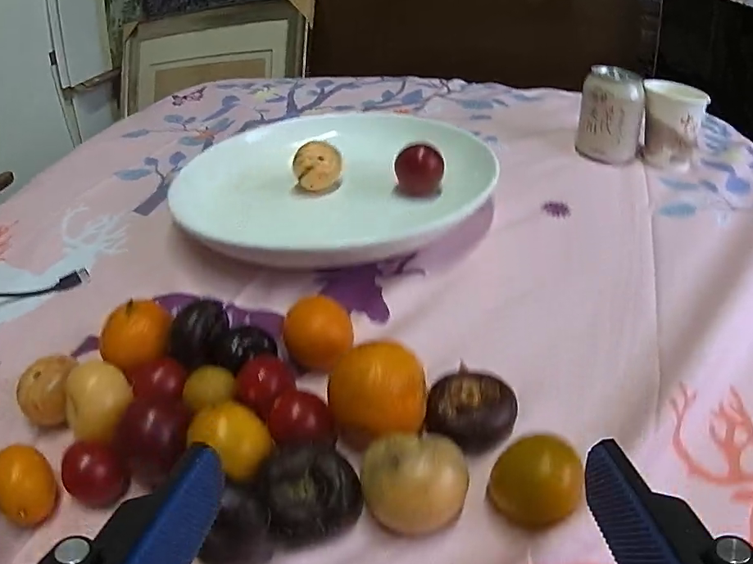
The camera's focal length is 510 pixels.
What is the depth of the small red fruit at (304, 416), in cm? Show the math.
Physical size ~ 2.7 cm
Endpoints: (267, 417), (331, 416)
Size in the image = sqrt((331 - 267)**2 + (417 - 416)**2) = 64 px
Distance from the camera = focal length * physical size / size in the image = 510 * 2.7 / 64 = 21.5 cm
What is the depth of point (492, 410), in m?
0.216
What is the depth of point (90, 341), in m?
0.275
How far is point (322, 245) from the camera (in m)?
0.280
